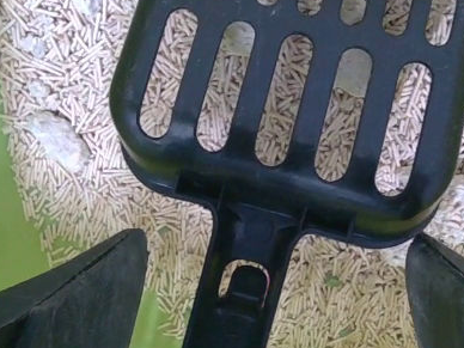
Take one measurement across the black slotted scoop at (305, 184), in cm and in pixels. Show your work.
Actual size ≈ 8.0 cm
Opposite edges: (124, 152), (436, 208)
Apparent size = sqrt((436 - 124)^2 + (208 - 152)^2) = 317 px
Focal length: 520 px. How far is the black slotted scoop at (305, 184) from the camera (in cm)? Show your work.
Depth = focal length * actual size / apparent size = 520 * 8.0 / 317 = 13.1 cm
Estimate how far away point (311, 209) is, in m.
0.13
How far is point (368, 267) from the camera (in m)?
0.21
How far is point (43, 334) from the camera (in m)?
0.09
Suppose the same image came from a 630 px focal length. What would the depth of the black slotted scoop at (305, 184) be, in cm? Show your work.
Depth = focal length * actual size / apparent size = 630 * 8.0 / 317 = 15.9 cm
